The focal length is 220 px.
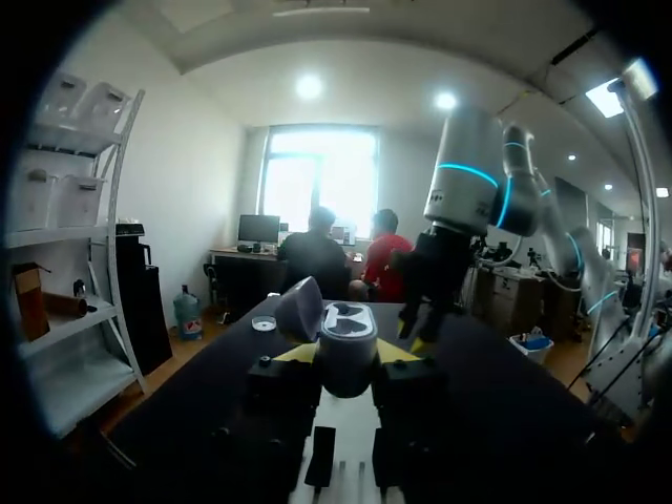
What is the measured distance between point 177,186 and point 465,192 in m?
2.330

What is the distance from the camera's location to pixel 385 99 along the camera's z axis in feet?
6.656

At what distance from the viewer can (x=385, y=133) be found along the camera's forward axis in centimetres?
273.1

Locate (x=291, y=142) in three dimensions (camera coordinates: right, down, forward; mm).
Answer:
(-786, -1650, 2811)

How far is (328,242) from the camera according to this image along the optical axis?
154.6 cm

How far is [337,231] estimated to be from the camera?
2830mm

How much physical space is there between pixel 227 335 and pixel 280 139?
3128 mm

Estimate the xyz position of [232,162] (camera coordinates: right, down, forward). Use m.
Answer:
(-1.528, -1.276, 2.501)

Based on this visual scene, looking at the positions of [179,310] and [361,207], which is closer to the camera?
[179,310]

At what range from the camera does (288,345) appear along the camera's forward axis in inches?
16.25

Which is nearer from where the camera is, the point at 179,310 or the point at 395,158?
the point at 179,310

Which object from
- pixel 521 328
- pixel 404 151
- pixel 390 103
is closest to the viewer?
pixel 521 328

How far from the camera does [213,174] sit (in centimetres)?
215.7

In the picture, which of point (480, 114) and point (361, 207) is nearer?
point (480, 114)

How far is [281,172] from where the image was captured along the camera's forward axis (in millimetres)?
2876

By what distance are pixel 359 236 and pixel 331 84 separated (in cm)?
194.9

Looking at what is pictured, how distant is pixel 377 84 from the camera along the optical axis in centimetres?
176.7

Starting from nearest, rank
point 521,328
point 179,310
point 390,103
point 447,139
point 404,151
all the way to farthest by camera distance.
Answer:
point 447,139, point 521,328, point 179,310, point 390,103, point 404,151

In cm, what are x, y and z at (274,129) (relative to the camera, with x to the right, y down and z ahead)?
(-106.5, -189.9, 278.3)

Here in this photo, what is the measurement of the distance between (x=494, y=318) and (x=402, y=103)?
97.91 inches

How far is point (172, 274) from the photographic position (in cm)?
166.5

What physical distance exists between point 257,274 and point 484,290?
2543 mm

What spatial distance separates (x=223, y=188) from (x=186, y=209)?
2.369 feet
